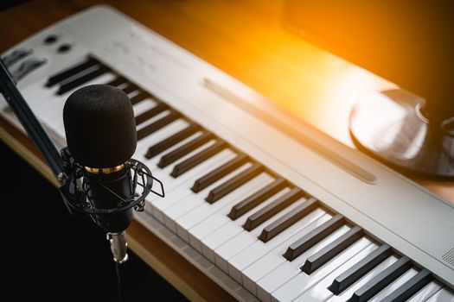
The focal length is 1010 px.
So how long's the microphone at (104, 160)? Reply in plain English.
A ruler laid along the microphone at (104, 160) would read about 15.5 centimetres.

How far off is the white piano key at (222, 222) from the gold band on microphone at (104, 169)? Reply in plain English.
The 3D distance between the gold band on microphone at (104, 169) and the white piano key at (222, 222) comes to 37.5 centimetres.

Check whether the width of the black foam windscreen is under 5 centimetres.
No.

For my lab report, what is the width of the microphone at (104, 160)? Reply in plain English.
The width across the microphone at (104, 160) works out to 6.7 centimetres.

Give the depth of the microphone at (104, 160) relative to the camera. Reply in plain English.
The microphone at (104, 160) is at a depth of 86.4 centimetres.

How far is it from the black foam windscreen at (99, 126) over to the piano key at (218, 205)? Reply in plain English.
A string stretched from the black foam windscreen at (99, 126) to the piano key at (218, 205) would measure 44.8 centimetres.

